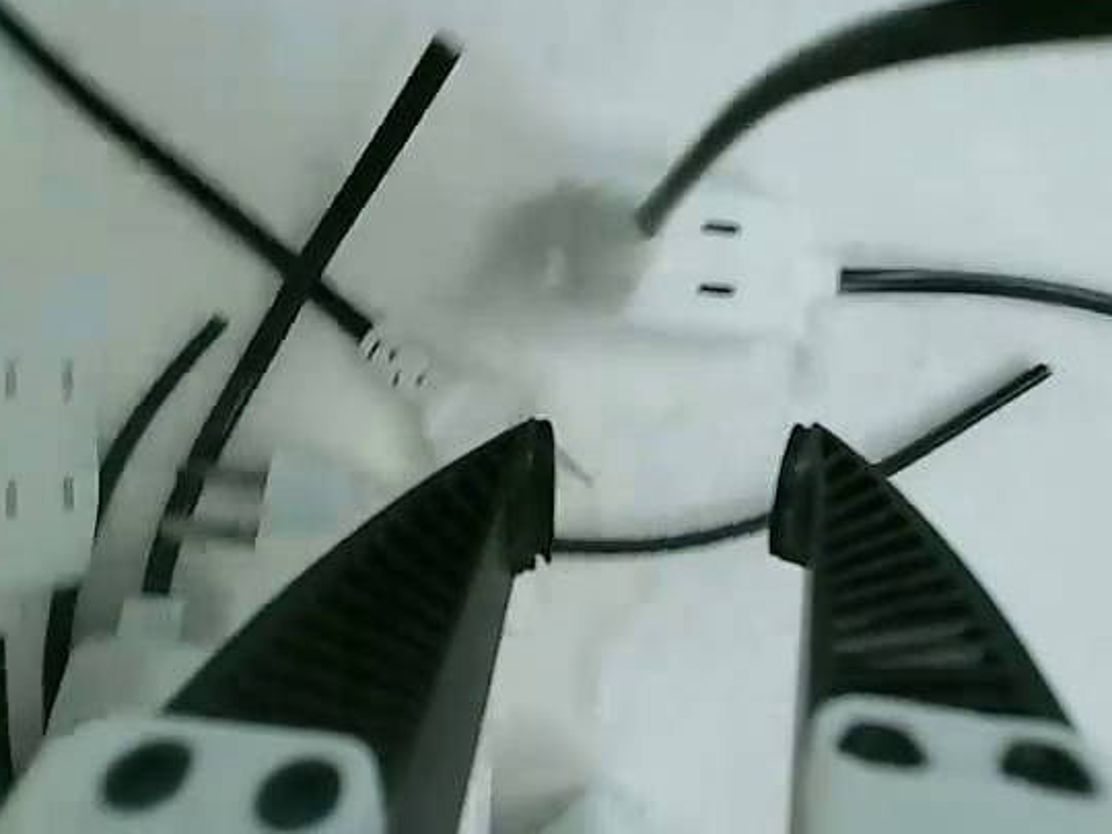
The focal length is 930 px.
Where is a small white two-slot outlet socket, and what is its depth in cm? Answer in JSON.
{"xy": [17, 402], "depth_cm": 18.6}
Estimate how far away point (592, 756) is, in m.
0.186
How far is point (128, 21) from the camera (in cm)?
19.5
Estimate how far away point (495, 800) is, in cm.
18.6
